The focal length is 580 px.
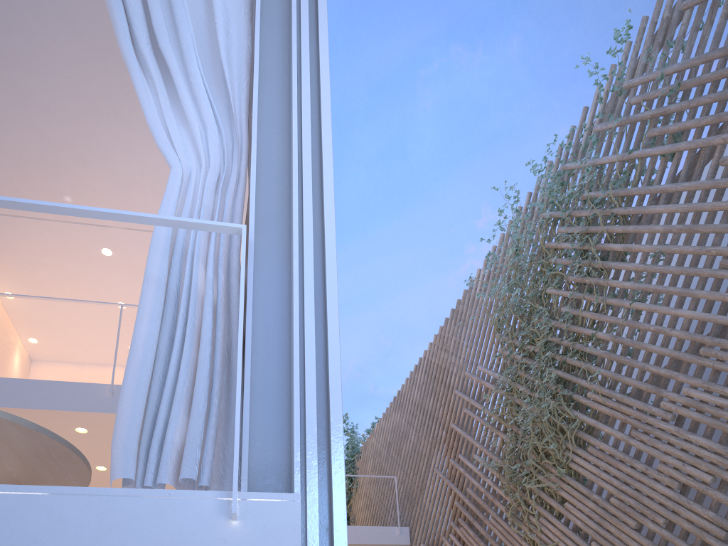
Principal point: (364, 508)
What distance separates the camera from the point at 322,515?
909mm

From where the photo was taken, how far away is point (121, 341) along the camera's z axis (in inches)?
164

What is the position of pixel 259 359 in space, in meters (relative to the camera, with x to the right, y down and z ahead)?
(-0.19, -0.27, 1.04)

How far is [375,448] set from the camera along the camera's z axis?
20.8ft

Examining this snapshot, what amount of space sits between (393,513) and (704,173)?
11.5 feet

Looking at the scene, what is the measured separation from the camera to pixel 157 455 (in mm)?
998

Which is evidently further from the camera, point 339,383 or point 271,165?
point 271,165

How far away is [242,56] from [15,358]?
11.1 ft

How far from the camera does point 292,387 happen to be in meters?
0.98

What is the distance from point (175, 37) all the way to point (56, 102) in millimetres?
1692

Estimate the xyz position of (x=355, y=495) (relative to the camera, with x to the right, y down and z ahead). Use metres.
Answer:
(-0.10, -0.16, 6.96)

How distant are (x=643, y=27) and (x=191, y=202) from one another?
9.31 feet

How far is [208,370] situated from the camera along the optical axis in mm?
1038

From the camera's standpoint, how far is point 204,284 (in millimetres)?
1142

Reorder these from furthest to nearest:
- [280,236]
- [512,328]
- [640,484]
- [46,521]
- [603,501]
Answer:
[512,328] > [603,501] > [640,484] > [280,236] > [46,521]

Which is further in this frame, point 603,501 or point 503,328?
point 503,328

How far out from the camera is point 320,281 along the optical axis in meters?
1.07

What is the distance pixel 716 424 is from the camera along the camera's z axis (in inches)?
85.5

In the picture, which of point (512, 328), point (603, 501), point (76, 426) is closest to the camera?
point (603, 501)

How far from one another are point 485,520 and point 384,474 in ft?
7.55

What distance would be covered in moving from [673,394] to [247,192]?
92.0 inches

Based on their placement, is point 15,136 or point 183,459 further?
point 15,136

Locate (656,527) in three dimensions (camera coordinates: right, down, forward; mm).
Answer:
(1210, 78, 2420)
